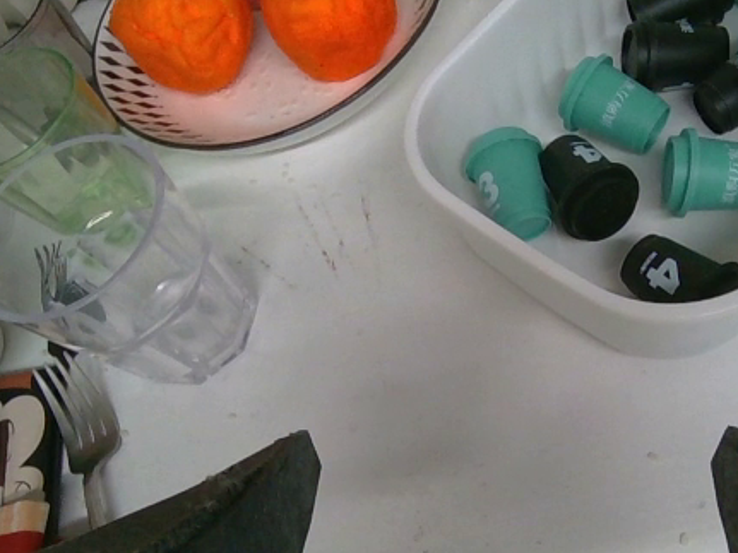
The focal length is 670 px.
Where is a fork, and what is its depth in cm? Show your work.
Location: (83, 411)
Edge pixels: (68, 447), (119, 428)
Apparent size = √((119 − 68)² + (447 − 428)²) = 54 px
Physical size ≈ 2.5 cm
Distance = focal length × physical size ÷ apparent size = 670 × 2.5 ÷ 54 = 31.0 cm
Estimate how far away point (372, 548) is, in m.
0.267
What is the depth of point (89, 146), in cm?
26.6
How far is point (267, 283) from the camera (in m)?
0.330
